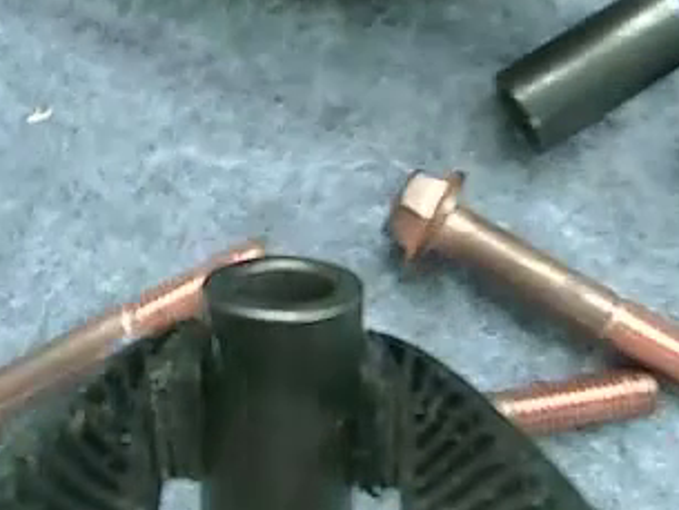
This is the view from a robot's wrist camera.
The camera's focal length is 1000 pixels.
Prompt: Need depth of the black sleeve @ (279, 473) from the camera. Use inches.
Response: 4.5 inches.

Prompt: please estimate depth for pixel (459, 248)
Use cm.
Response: 18.9 centimeters.

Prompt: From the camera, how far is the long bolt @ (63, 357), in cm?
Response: 19.8 centimeters.

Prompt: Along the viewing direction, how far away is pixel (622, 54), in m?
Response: 0.180 meters.

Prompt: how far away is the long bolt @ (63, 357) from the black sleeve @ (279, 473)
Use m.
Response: 0.095 meters.

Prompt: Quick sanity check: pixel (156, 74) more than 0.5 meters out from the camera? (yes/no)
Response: No.

